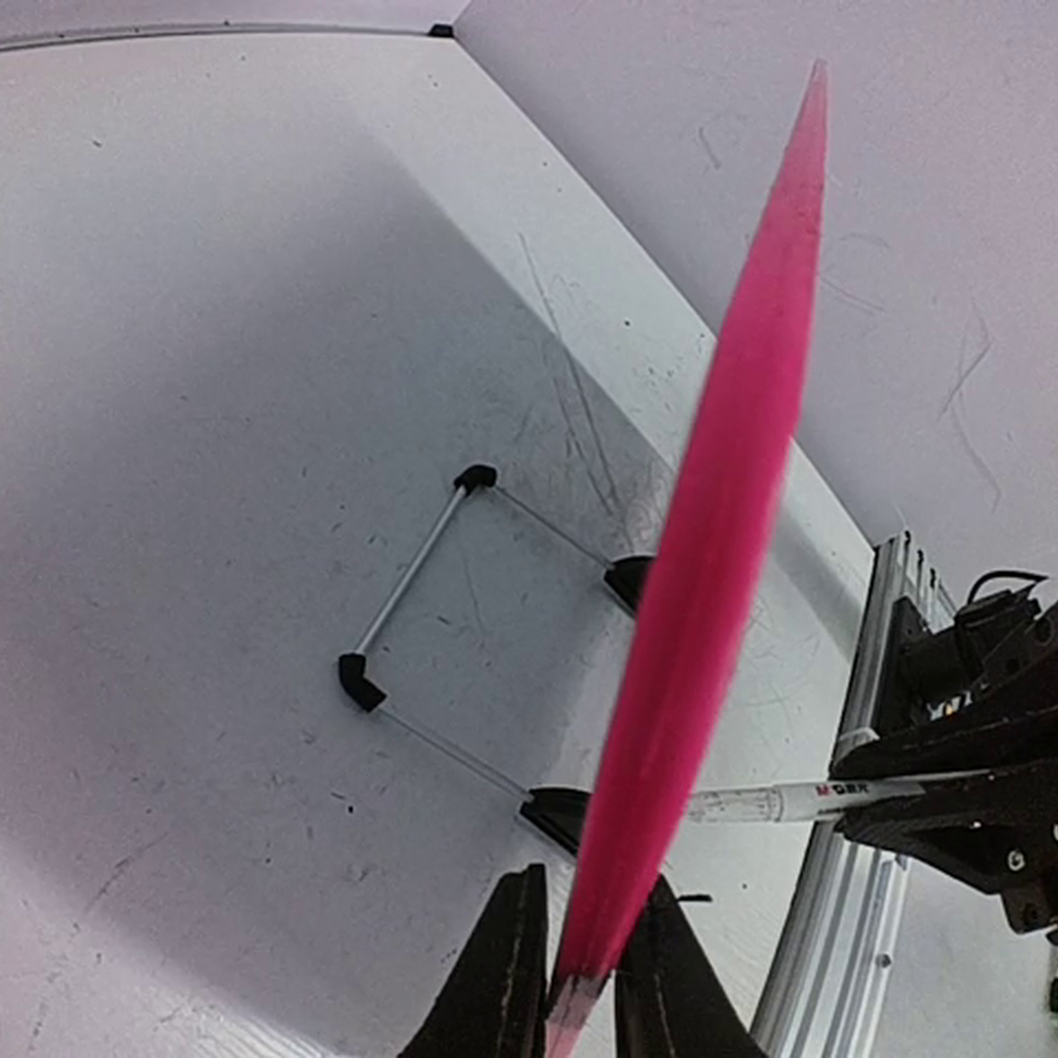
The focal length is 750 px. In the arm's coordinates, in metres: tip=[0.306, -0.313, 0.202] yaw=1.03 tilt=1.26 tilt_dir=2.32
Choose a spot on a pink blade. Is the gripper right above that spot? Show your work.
Pink blade: pixel (693, 616)
Spot straight below the gripper: (216, 946)
Offset right in the image ≈ -0.041 m (measured in the arm's xy plane; from this camera angle, the point appears right of the landing spot)
Offset up in the image ≈ 0.001 m
Image right, in the arm's axes = (cos(yaw), sin(yaw)) = (cos(1.03), sin(1.03)) = (0.515, 0.857)
Image up, in the arm's axes = (-sin(yaw), cos(yaw)) = (-0.857, 0.515)
Move = offset right × image right + offset up × image up = -0.041 × (0.515, 0.857) + 0.001 × (-0.857, 0.515) = (-0.022, -0.035) m
New position = tip + move = (0.306, -0.313) + (-0.022, -0.035) = (0.284, -0.348) m
Distance to move = √((-0.022)² + (-0.035)²) = 0.041 m
Lined up (within 0.02 m)? 0.041 ≥ 0.02, so no
